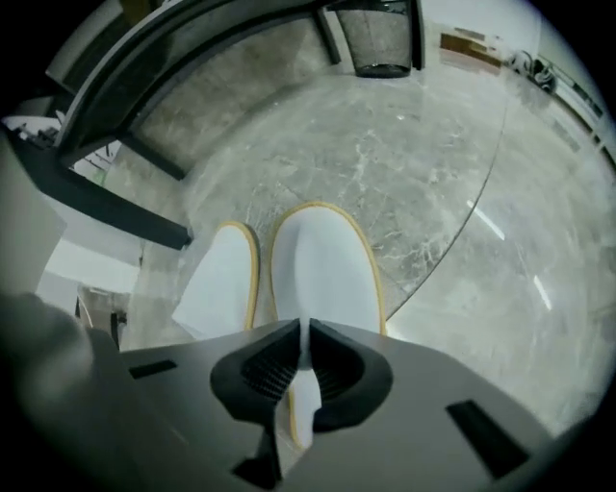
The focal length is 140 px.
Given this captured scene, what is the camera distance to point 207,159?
1.332 feet

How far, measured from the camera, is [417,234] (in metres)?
0.129

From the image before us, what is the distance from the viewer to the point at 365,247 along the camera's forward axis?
0.471 ft

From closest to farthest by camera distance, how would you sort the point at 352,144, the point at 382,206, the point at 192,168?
the point at 382,206 → the point at 352,144 → the point at 192,168

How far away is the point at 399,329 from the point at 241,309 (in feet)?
0.573

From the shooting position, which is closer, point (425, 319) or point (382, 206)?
point (425, 319)

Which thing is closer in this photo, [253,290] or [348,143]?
[253,290]

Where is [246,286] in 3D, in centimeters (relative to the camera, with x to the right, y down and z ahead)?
(-7.6, 4.8, 16.9)

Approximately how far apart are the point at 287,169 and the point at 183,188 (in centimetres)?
47.3

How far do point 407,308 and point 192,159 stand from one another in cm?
81.4

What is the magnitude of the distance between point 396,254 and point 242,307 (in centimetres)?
18.5

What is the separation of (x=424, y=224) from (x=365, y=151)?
0.135m

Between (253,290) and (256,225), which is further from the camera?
(256,225)

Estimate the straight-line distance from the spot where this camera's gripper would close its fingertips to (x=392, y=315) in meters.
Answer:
0.087

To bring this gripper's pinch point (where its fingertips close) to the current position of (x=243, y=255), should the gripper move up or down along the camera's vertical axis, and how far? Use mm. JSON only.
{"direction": "up", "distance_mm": 44}

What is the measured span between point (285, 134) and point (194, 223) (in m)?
0.291

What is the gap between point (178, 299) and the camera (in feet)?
0.779

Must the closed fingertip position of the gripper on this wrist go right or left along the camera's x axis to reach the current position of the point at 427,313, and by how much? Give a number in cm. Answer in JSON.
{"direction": "right", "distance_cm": 11.9}

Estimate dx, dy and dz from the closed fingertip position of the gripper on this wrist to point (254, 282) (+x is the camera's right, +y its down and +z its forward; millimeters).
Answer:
(-59, -10, 63)

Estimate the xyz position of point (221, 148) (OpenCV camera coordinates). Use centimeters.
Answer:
(-28.9, -33.7, 38.5)

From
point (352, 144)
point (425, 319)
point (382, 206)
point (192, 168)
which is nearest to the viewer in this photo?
point (425, 319)

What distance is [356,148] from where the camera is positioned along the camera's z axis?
0.616ft

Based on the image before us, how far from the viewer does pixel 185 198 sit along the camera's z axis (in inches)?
14.60

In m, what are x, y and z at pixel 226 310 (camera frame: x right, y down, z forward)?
(-0.104, 0.080, 0.162)

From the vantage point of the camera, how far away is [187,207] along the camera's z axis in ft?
1.114

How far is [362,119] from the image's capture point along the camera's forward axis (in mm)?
205

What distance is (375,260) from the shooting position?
0.137 m
